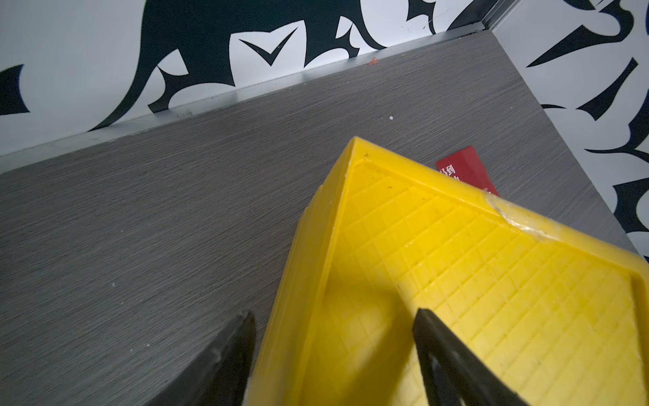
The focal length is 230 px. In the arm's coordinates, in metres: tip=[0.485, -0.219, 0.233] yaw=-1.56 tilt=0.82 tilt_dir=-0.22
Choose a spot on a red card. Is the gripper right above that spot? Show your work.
Red card: pixel (463, 166)
Going straight down, the gripper lands at: (331, 323)
Offset right in the image ~ 0.304 m
Offset up in the image ~ 0.197 m
Image right, in the arm's axes = (cos(yaw), sin(yaw)) = (cos(-1.56), sin(-1.56)) = (0.011, -1.000)
Image up, in the arm's axes = (-sin(yaw), cos(yaw)) = (1.000, 0.011)
Move = offset right * image right + offset up * image up = 0.304 * (0.011, -1.000) + 0.197 * (1.000, 0.011) = (0.200, -0.302) m
Goal = tip + move = (0.485, -0.219) + (0.200, -0.302) = (0.685, -0.521) m
Length of the move = sqrt(0.200**2 + (-0.302)**2) = 0.362 m
Lined up (within 0.02 m)? 0.362 >= 0.02, so no
